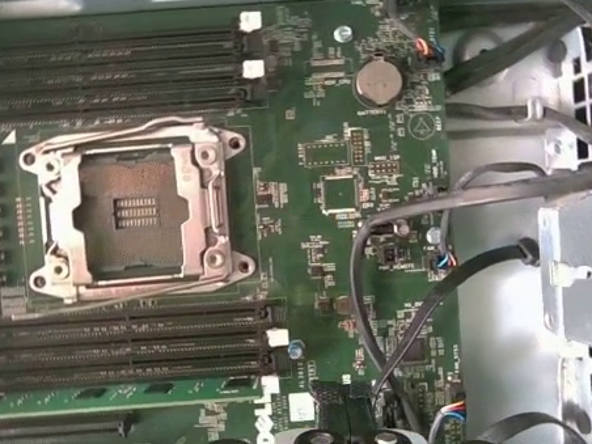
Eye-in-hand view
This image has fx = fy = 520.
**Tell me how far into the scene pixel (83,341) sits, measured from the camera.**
23.8 cm.

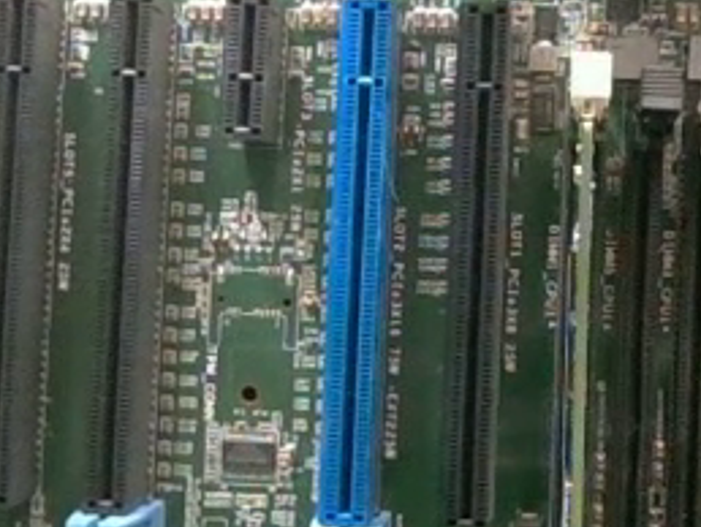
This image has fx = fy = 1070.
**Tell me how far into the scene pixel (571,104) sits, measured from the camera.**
17.1 cm.

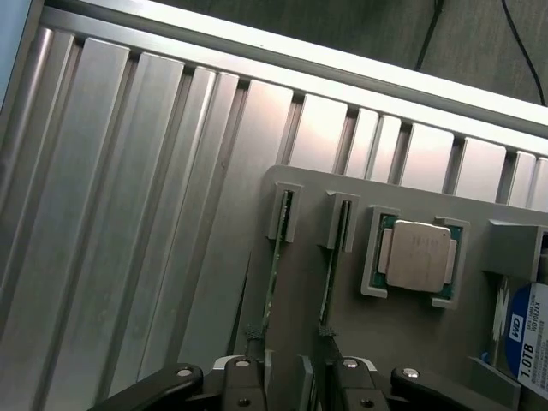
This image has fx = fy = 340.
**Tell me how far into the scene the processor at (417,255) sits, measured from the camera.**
21.4 cm.

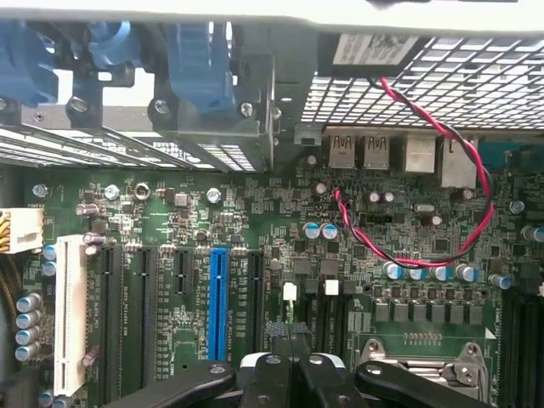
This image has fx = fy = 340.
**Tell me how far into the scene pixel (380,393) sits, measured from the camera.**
8.6 cm.

